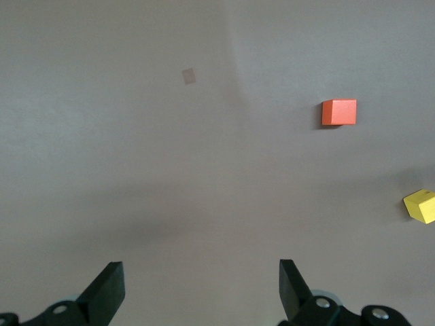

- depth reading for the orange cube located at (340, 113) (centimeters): 51
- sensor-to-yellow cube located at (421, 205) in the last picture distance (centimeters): 54
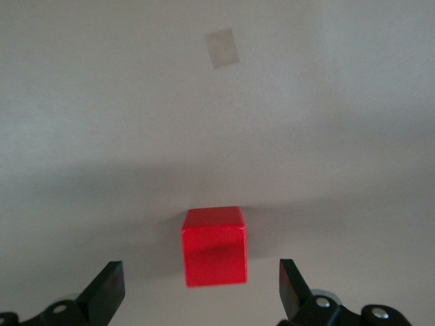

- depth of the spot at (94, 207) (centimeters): 23
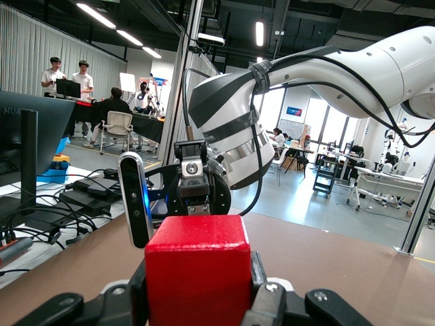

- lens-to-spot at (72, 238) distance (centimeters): 76
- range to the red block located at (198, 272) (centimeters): 13
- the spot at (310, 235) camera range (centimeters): 116
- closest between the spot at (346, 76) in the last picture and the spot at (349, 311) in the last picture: spot at (349, 311) in the last picture
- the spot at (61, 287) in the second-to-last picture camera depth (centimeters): 25
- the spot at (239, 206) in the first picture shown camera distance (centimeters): 58
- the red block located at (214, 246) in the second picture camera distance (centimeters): 20
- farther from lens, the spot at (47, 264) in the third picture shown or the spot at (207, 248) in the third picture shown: spot at (47, 264) in the third picture shown
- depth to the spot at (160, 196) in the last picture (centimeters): 32
